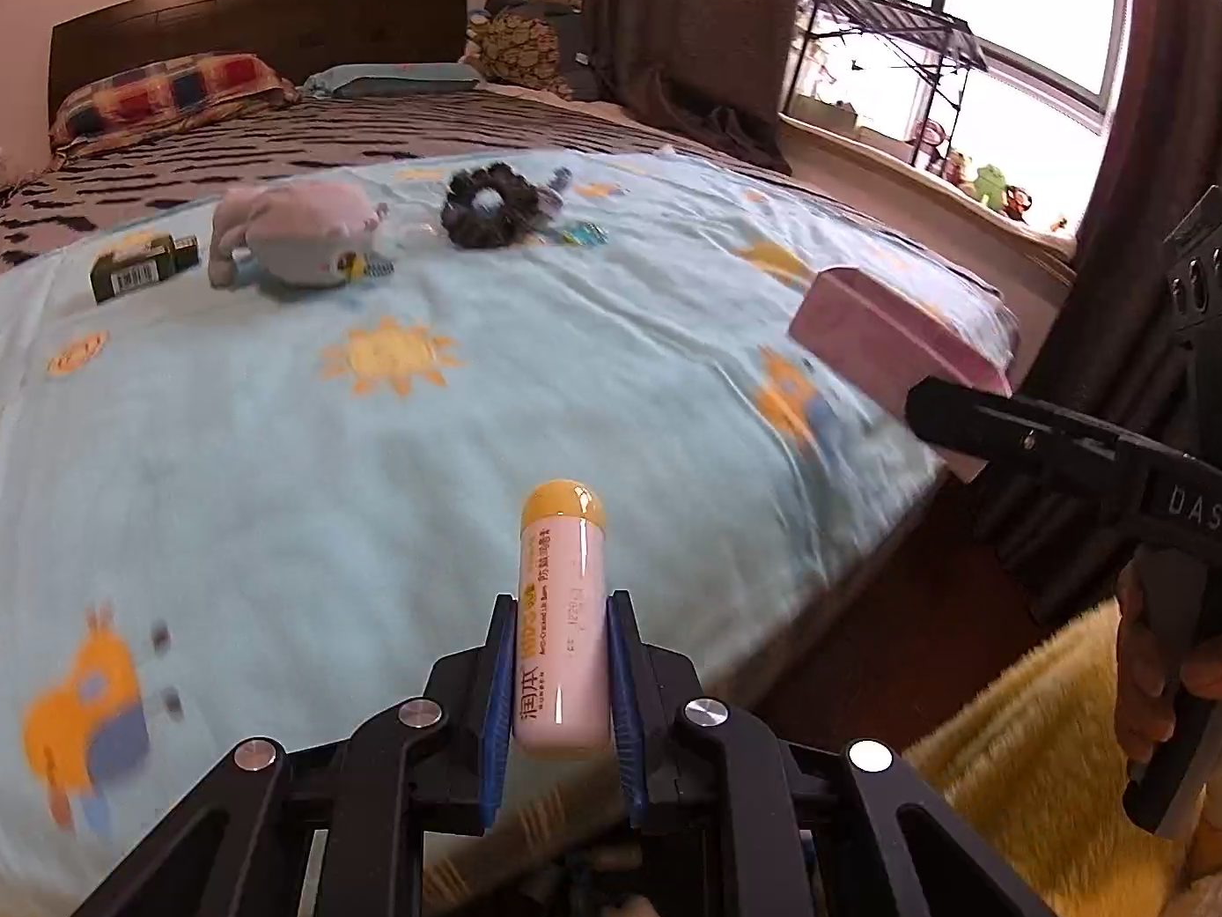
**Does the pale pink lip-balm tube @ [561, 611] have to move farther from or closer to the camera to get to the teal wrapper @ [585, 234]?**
farther

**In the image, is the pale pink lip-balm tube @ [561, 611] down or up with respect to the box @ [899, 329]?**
down

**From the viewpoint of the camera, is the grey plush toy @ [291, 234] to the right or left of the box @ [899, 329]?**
left

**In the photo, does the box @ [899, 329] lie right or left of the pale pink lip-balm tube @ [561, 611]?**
right

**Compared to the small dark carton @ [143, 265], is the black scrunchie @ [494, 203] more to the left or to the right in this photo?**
right

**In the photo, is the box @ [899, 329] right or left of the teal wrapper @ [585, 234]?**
right

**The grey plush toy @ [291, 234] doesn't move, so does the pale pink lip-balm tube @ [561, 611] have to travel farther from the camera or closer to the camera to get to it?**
farther

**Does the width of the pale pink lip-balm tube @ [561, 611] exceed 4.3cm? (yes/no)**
no

